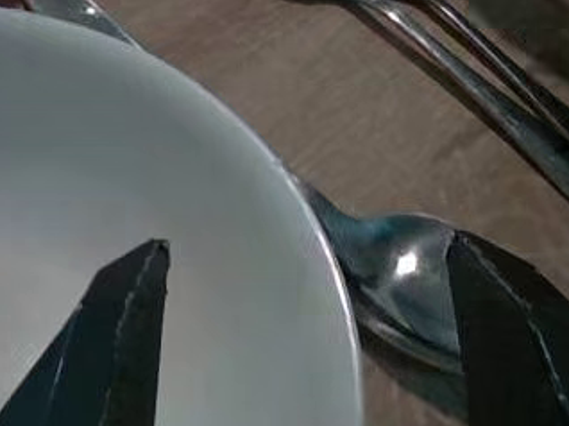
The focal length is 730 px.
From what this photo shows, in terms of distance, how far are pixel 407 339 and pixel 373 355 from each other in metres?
0.012

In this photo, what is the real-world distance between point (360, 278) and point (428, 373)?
32 millimetres

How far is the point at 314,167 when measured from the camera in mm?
221

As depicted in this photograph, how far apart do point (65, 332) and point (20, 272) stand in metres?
0.093

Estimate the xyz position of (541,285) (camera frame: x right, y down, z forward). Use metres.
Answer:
(0.031, 0.009, 0.090)

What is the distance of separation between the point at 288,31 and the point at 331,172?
0.055 metres

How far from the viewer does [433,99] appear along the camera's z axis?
0.800ft

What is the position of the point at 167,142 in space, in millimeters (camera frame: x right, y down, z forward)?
(-25, -15, 155)

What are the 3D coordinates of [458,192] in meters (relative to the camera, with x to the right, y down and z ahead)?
(0.054, -0.006, 0.228)

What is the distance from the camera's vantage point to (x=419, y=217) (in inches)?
7.93

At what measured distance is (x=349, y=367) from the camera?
12.5 cm

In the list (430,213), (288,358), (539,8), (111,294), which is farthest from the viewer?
(539,8)

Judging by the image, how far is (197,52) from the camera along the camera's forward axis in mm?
231

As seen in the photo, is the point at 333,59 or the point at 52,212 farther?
the point at 333,59

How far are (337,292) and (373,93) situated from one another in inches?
4.81

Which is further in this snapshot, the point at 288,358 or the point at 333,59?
the point at 333,59

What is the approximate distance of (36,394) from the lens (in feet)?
0.243

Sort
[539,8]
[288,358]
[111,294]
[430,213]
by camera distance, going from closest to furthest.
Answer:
[111,294]
[288,358]
[430,213]
[539,8]

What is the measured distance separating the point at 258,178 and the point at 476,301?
63 mm

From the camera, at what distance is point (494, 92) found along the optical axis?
0.804ft

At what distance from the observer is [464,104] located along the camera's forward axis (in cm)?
24.6

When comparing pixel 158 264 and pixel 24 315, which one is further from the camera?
pixel 24 315

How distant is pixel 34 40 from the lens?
15.2 cm
